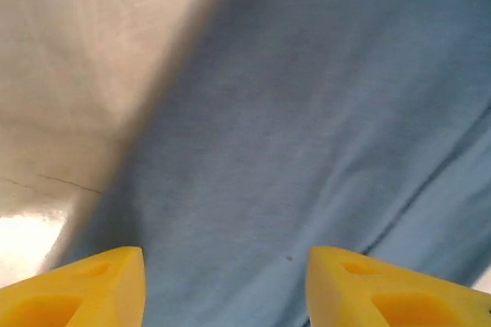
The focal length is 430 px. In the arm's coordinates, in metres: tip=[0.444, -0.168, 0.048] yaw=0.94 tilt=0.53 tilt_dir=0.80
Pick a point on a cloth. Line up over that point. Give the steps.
Cloth: at (372, 100)
Going straight down, the gripper lands at: (174, 199)
Gap right in the image ≈ 0.064 m
Gap up in the image ≈ 0.013 m
Image right, in the arm's axes = (cos(yaw), sin(yaw)) = (cos(0.94), sin(0.94)) = (0.590, 0.808)
Image up, in the arm's axes = (-sin(yaw), cos(yaw)) = (-0.808, 0.590)
Move = gap right × image right + gap up × image up = 0.064 × (0.590, 0.808) + 0.013 × (-0.808, 0.590) = (0.027, 0.059) m
Target = tip + move = (0.444, -0.168) + (0.027, 0.059) = (0.471, -0.109) m
Distance to move = √(0.027² + 0.059²) = 0.065 m
Lined up before moving (within 0.02 m)? 0.065 ≥ 0.02, so no
